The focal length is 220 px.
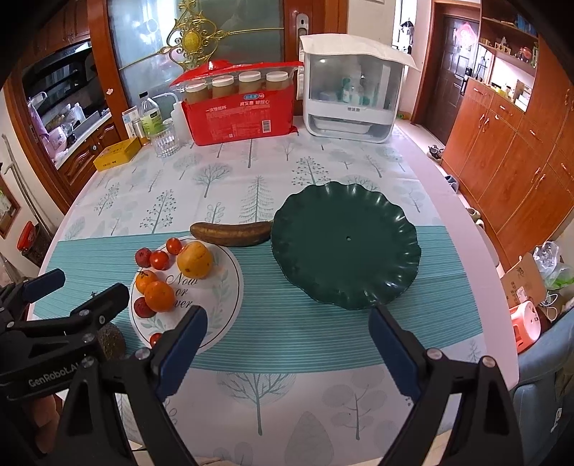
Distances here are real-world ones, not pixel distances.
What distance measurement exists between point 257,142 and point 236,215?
0.905 ft

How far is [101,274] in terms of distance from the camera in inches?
12.39

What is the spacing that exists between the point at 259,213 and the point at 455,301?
380 mm

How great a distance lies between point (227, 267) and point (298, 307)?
124mm

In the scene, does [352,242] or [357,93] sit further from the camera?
[357,93]

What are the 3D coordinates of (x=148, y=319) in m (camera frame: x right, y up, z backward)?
(-0.213, -0.111, -0.274)

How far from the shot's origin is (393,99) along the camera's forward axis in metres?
0.429

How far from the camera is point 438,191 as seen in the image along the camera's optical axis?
0.434 meters

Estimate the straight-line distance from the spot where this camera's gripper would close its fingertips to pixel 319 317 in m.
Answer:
0.168

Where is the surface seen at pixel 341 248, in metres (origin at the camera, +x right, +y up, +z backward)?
(0.083, -0.004, -0.333)

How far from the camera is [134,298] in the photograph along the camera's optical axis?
292 millimetres

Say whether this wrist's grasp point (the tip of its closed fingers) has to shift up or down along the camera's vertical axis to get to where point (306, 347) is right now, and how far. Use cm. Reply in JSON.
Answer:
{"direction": "down", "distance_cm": 9.2}

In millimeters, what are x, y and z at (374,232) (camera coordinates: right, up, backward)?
(147, 25, -349)

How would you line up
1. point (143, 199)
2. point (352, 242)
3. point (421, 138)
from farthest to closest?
point (421, 138)
point (143, 199)
point (352, 242)

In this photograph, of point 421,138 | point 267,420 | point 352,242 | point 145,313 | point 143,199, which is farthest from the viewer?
point 421,138

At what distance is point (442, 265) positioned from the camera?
0.318 metres

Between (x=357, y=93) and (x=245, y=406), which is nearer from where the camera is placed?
(x=245, y=406)

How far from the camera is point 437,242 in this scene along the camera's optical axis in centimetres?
34.7

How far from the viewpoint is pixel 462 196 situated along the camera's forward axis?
4.969 ft

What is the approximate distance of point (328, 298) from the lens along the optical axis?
273 mm

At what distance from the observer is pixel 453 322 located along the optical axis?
259 mm

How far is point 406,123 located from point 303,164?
2.962 m

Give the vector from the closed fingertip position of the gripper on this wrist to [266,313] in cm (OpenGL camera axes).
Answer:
(-3.0, -5.3, -15.7)

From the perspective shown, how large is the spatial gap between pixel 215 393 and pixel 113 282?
0.272m

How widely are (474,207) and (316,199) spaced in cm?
190.5

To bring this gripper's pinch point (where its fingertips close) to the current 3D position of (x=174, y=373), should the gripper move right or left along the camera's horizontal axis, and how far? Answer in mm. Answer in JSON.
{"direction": "left", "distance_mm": 48}

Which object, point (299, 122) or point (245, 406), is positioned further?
point (299, 122)
